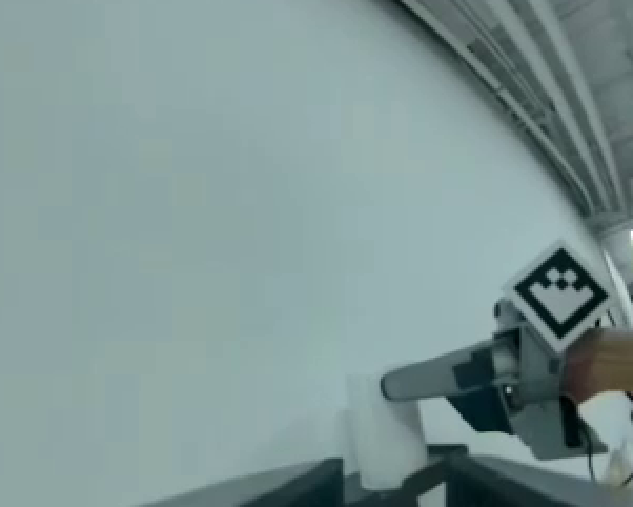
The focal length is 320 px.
What distance separates the roll near (379,432) from the camera? Measure in cm. A rough figure will do. Use a full sentence.
=> The image puts the roll near (379,432) at a depth of 23 cm.
How far away from the viewer does the spot at (366,217) sit? Measure in cm. A rough figure will do. Use a full sentence.
=> The estimated depth of the spot at (366,217) from the camera is 44 cm.
From the camera's point of view, which is nearer: the spot at (207,337) or the spot at (432,179)? Use a full sentence.
=> Comparing the spot at (207,337) and the spot at (432,179), the smaller distance from the camera belongs to the spot at (207,337).
Give the depth of the spot at (493,409) relative to the camera. Measure in cm. A rough figure will do. Use a full sentence.
=> From the look of it, the spot at (493,409) is 23 cm from the camera.
